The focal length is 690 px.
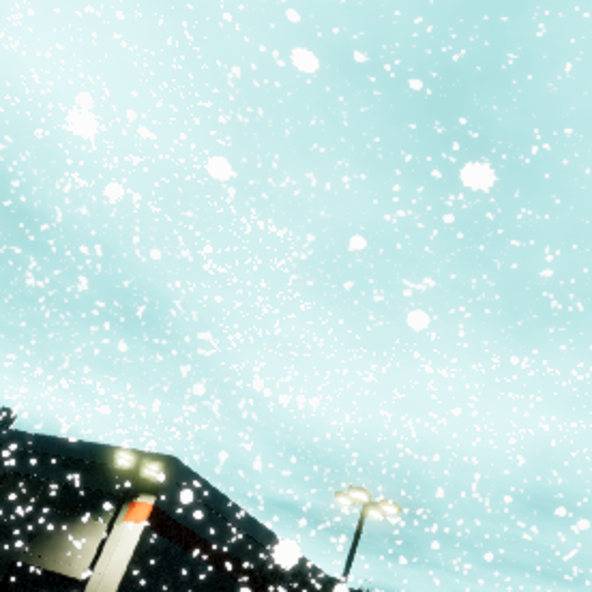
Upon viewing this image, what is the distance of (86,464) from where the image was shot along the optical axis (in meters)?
33.8

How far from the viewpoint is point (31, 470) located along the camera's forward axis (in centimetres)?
3514

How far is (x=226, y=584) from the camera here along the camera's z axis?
115 feet

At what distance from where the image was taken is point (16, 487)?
115 feet

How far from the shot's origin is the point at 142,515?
98.6ft

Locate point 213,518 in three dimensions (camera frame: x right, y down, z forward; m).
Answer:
(-4.26, 11.93, 34.28)

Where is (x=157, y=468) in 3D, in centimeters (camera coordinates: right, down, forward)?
(-603, 795, 2943)

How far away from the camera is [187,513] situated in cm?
3258

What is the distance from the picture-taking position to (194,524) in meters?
33.0

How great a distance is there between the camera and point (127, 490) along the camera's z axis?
29.2 metres

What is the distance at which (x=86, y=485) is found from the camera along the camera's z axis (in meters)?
32.9

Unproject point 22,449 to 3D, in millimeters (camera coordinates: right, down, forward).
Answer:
(-14485, 8662, 36208)
